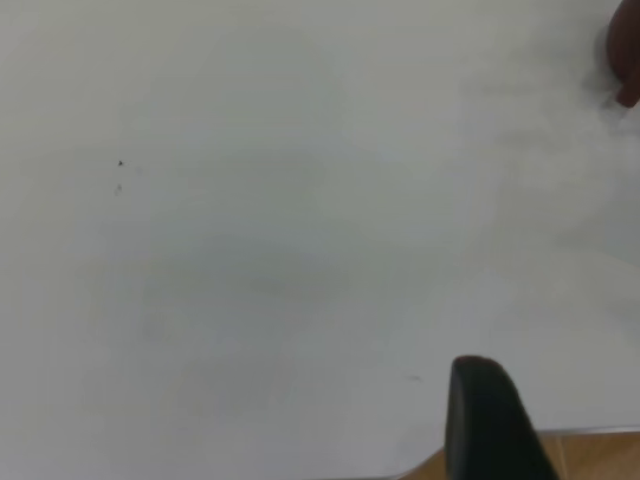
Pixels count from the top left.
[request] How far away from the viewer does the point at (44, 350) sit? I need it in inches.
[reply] 19.0in
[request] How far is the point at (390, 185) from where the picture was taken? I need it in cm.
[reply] 54.3cm
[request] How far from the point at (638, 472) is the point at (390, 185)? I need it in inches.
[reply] 47.2in
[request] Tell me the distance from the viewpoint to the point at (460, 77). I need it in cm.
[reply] 58.7cm
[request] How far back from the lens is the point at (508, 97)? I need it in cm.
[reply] 58.0cm
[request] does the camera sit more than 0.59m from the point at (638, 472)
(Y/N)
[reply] Y
